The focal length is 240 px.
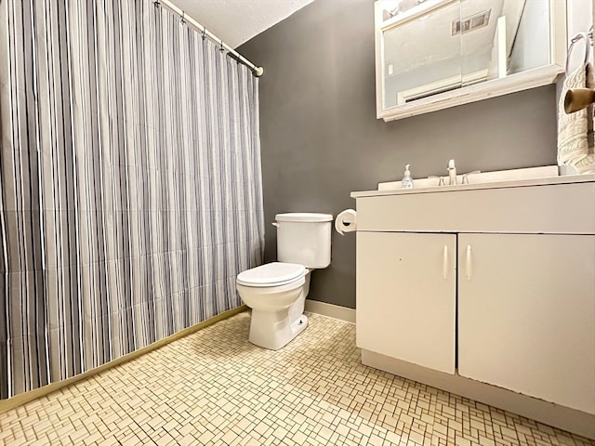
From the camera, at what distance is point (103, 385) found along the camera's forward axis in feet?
3.52

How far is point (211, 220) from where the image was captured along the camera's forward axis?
1.61 m

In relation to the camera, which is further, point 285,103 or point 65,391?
point 285,103

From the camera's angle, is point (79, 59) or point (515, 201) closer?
point (515, 201)

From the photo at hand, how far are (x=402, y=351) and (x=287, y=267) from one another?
75 centimetres

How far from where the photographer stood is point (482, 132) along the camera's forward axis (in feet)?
3.99

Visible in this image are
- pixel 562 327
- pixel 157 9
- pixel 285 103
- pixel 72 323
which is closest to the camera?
pixel 562 327

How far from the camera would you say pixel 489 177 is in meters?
1.17

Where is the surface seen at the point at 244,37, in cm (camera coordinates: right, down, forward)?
(-45, -157, 203)

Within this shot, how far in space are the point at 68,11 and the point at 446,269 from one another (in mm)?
1880

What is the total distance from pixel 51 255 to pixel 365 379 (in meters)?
1.42

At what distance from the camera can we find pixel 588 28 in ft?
2.79

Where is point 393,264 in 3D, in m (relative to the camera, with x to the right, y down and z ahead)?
(0.41, 0.18, 1.03)

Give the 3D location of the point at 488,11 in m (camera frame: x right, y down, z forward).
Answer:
(0.94, -1.04, 1.18)

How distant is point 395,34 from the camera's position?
1.41 metres

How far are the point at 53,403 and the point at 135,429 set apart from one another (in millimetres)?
437

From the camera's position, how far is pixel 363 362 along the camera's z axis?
1.18 metres

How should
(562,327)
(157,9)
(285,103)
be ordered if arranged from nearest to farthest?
(562,327), (157,9), (285,103)

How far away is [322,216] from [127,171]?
1105mm

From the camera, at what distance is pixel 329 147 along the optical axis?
1.69 metres

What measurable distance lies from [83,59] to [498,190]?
1.76 m

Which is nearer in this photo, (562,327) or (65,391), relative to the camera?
(562,327)

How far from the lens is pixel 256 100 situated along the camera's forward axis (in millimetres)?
2016
